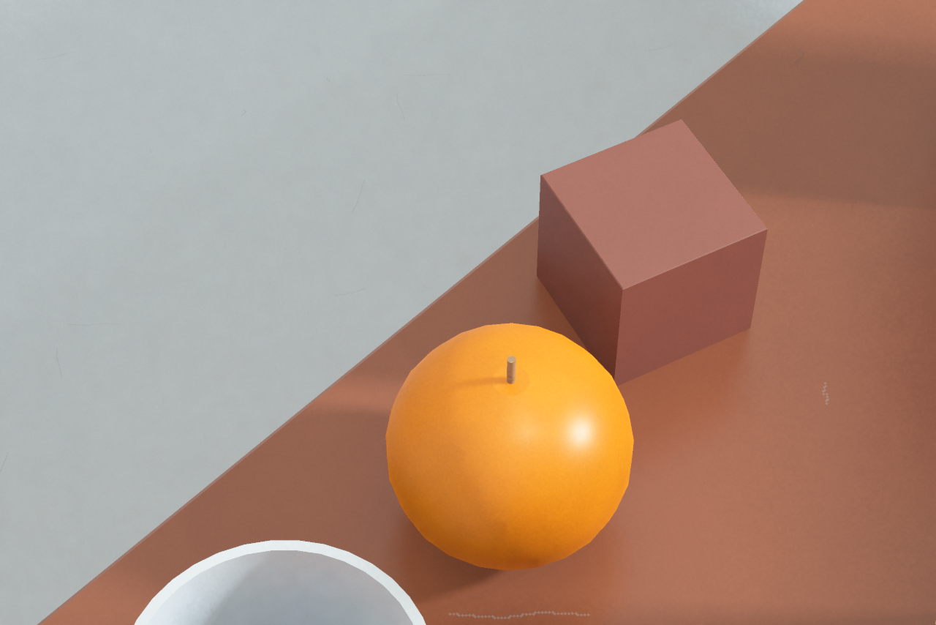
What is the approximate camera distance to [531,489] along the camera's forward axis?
1.927 ft

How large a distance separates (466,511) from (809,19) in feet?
0.911

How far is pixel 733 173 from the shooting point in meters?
0.731

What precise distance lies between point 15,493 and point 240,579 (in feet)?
3.239

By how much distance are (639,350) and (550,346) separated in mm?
66

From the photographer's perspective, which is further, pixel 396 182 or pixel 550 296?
pixel 396 182

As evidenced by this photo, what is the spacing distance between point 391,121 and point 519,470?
1153 millimetres

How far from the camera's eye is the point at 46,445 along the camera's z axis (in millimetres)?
1528

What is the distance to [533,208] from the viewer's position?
65.49 inches

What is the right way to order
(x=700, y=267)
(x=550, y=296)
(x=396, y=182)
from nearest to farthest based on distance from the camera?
(x=700, y=267) < (x=550, y=296) < (x=396, y=182)

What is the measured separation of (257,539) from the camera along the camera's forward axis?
64.2 centimetres

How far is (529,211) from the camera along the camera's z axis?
1661 mm

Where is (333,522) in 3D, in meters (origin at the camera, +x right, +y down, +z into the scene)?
(-0.041, 0.064, 0.645)

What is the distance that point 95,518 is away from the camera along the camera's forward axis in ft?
4.889

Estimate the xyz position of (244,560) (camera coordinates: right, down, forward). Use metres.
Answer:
(-0.058, 0.064, 0.547)

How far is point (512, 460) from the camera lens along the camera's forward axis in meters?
0.586

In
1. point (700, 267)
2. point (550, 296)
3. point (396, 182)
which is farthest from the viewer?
point (396, 182)

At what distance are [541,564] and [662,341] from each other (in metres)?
0.095

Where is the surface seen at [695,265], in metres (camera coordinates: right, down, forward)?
(0.070, -0.014, 0.645)

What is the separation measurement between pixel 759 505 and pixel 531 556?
86 mm

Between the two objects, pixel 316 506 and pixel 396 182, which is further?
pixel 396 182

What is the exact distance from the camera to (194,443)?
5.015 ft
